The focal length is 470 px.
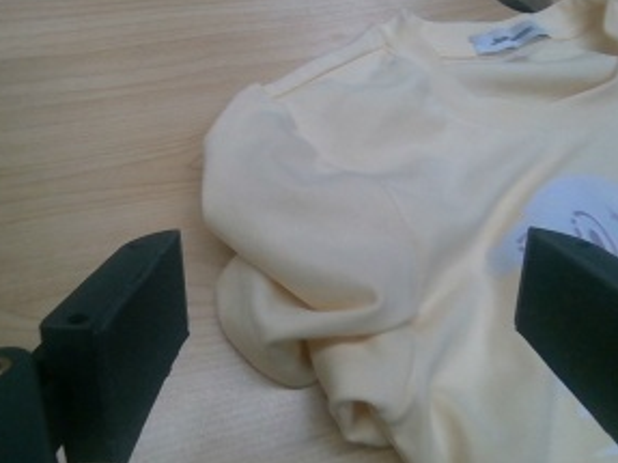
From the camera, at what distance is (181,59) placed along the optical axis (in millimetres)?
253

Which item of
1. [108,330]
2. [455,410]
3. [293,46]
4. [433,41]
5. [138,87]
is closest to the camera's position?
[108,330]

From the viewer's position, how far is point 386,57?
0.914 feet

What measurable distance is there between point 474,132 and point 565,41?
129 millimetres

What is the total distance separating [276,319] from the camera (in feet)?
0.566

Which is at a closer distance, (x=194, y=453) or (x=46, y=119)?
(x=194, y=453)

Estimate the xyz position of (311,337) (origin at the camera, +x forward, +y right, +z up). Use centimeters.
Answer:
(17.1, 0.1, -3.9)

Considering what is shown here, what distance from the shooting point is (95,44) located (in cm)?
24.9

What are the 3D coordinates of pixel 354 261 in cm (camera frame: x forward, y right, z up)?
(18.1, 1.7, -1.2)

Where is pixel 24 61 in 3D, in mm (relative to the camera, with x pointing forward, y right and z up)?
(235, -145, 87)

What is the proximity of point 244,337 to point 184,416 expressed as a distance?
35mm

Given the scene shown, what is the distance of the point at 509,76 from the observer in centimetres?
28.7

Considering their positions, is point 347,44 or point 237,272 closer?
point 237,272

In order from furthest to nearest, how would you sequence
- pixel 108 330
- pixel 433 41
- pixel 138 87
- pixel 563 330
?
pixel 433 41 > pixel 138 87 > pixel 563 330 > pixel 108 330

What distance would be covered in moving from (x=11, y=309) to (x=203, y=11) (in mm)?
197

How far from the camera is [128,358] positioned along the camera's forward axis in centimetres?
7.2

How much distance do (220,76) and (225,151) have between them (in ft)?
0.217

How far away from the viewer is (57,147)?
8.35 inches

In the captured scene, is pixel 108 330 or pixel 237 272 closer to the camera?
pixel 108 330

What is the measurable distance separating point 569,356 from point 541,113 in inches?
9.01

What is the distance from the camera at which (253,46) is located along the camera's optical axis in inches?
10.50

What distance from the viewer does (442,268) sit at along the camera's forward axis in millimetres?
210

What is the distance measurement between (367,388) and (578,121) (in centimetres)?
21.6
